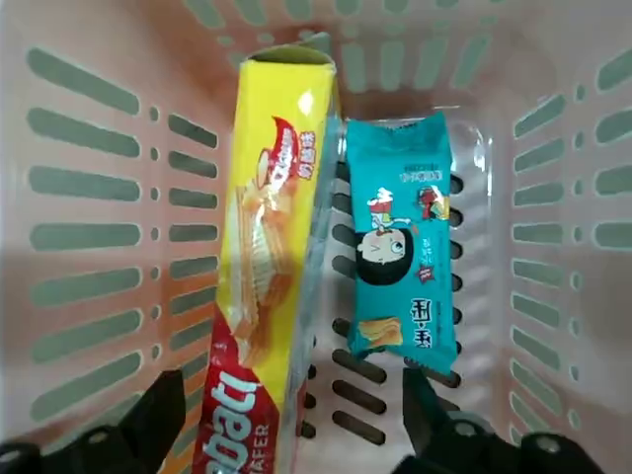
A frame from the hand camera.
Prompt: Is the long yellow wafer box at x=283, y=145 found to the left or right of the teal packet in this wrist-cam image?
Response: left

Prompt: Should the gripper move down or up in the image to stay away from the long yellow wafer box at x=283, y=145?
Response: down

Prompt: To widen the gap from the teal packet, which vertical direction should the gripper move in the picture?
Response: down

